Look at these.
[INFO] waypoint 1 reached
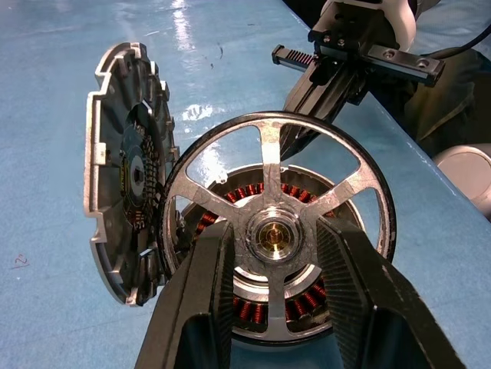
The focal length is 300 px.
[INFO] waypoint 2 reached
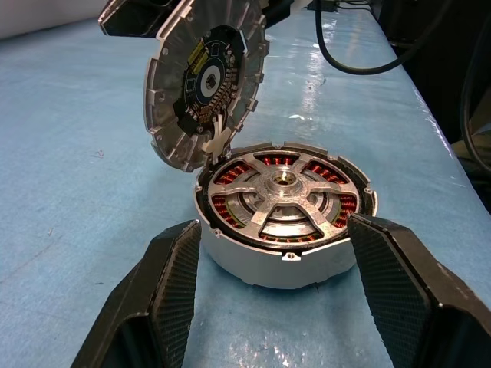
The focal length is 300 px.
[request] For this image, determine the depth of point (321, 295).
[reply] About 14.3 centimetres
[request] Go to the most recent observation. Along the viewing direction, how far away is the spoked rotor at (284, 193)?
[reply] About 15.5 centimetres
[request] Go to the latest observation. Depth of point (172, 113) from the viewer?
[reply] About 12.7 centimetres
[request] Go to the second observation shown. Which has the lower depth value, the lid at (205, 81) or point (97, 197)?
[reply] The lid at (205, 81)
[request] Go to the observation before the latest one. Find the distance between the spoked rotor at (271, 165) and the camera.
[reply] About 10.3 centimetres
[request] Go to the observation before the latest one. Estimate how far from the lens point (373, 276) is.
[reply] About 6.7 centimetres
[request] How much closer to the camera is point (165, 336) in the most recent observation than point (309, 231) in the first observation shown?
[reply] 3.2 centimetres
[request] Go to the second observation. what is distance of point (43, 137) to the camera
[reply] About 24.2 centimetres
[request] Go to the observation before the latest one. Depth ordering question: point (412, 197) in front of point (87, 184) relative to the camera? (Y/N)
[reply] N
